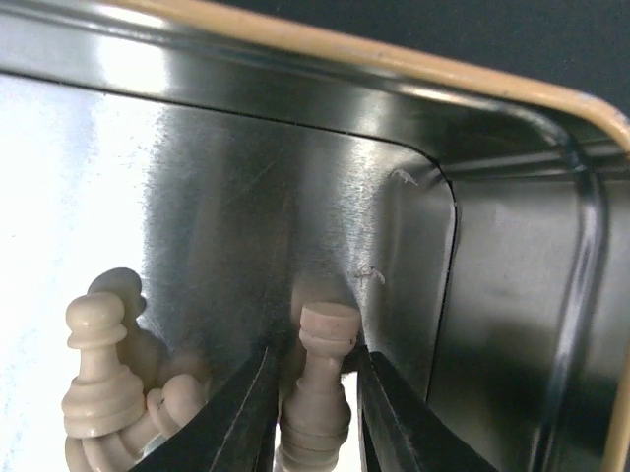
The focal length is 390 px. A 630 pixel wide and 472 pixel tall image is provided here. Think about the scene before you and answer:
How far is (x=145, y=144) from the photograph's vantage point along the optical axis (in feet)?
0.284

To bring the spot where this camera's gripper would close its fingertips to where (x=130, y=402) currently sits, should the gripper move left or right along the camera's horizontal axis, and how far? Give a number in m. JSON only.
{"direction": "left", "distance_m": 0.040}

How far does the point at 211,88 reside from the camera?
0.069 metres

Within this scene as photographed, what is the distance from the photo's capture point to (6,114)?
81mm

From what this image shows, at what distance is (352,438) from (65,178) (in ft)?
0.319

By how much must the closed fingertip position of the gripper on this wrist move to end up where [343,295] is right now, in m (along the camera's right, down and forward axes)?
(0.006, -0.018, 0.005)

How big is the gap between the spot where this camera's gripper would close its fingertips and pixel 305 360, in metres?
0.006

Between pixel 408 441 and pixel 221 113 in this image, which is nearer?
pixel 408 441

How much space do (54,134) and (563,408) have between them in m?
0.113

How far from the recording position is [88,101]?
0.273 feet

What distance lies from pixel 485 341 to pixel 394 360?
2.7cm

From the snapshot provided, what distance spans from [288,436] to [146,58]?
0.080m

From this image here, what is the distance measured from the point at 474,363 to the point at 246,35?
0.274ft

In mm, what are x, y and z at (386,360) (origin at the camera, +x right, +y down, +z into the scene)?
(15, 26, 83)

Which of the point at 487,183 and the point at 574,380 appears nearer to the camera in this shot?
the point at 574,380

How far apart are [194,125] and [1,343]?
0.065 metres

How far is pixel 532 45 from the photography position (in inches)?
4.18

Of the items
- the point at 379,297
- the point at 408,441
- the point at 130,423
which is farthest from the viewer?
the point at 379,297

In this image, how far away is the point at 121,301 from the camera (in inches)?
3.39

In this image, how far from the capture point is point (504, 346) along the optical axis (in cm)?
8.1

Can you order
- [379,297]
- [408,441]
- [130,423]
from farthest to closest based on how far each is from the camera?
[379,297], [130,423], [408,441]

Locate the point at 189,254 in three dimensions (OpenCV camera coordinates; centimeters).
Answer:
(-3.0, 0.4, 9.1)

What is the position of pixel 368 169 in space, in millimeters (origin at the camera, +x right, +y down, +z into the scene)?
(13, -17, 97)

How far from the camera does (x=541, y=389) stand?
0.070 m

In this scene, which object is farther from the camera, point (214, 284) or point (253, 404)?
point (214, 284)

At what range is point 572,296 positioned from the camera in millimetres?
66
